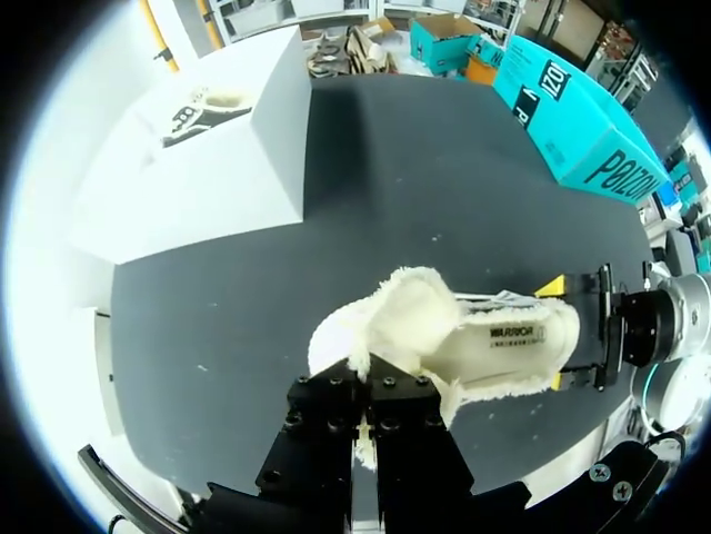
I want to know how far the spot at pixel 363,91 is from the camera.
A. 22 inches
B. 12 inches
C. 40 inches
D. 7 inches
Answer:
B. 12 inches
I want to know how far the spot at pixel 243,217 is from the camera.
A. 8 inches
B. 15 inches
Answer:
A. 8 inches
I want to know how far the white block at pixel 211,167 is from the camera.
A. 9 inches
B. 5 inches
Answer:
B. 5 inches
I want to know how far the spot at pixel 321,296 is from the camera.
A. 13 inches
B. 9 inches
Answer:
B. 9 inches
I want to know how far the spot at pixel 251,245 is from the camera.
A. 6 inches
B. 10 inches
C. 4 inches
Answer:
B. 10 inches
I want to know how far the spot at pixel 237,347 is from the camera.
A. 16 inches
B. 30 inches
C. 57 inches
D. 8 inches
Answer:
D. 8 inches
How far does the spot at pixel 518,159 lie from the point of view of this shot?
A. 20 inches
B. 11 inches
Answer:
B. 11 inches
